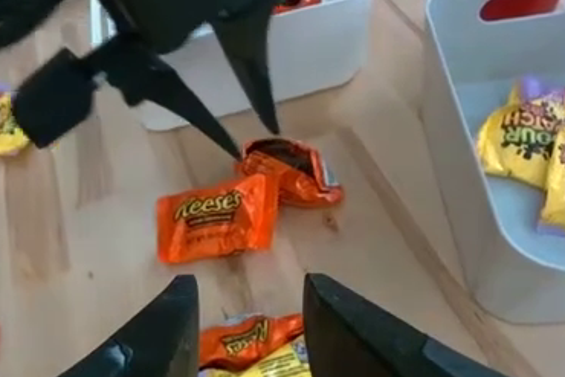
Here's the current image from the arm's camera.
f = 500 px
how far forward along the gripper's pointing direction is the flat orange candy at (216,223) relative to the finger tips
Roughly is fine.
The approach-axis offset between the TCP and the flat orange candy at (216,223) is 20cm.
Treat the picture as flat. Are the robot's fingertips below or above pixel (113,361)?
The robot's fingertips appear above pixel (113,361) in the picture.
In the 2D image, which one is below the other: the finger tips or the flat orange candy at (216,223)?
In the 2D image, the finger tips are below the flat orange candy at (216,223).
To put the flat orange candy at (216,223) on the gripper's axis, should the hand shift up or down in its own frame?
In the gripper's frame, the vertical direction toward the flat orange candy at (216,223) is down.
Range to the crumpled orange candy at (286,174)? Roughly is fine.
From where the picture was taken, the crumpled orange candy at (286,174) is about 33cm away.
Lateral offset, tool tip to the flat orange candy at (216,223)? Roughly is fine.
The off-center distance of the flat orange candy at (216,223) from the gripper centerline is 1cm to the left.
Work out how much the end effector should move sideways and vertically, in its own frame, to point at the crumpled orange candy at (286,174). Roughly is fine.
The in-plane displacement from the gripper axis to the crumpled orange candy at (286,174) amounts to 4cm to the right and 3cm down.
